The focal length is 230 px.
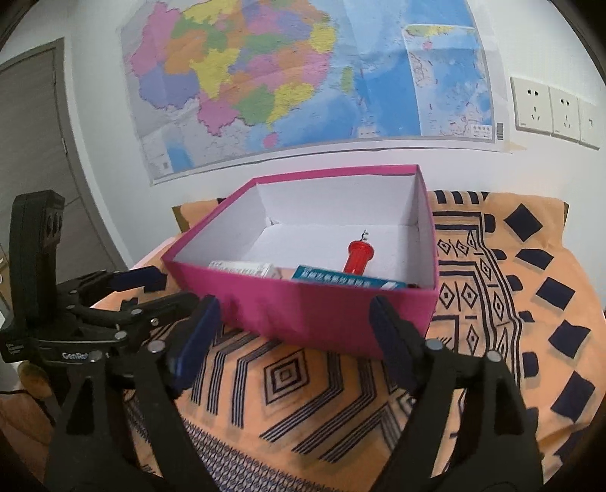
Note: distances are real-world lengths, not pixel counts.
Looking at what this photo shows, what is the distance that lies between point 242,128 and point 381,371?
46.6 centimetres

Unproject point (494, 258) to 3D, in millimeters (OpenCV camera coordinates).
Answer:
(292, 29, 246)

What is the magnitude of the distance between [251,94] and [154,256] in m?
0.427

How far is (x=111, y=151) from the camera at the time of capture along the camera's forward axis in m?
0.728

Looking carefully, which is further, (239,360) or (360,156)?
(360,156)

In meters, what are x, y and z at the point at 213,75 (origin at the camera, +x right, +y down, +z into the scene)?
(-0.172, -0.345, 0.384)

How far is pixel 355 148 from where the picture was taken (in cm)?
36.2

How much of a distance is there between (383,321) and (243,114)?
1.472 feet

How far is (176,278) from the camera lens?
0.264 metres

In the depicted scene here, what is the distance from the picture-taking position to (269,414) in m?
0.169

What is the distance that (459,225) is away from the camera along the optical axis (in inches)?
12.00

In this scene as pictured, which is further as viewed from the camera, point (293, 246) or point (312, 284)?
point (293, 246)

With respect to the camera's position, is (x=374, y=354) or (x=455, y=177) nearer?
(x=374, y=354)

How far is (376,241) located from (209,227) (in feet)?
0.827

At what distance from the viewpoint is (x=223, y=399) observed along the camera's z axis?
0.614ft

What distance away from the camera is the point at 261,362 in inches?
8.75

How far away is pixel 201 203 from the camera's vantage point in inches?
22.24
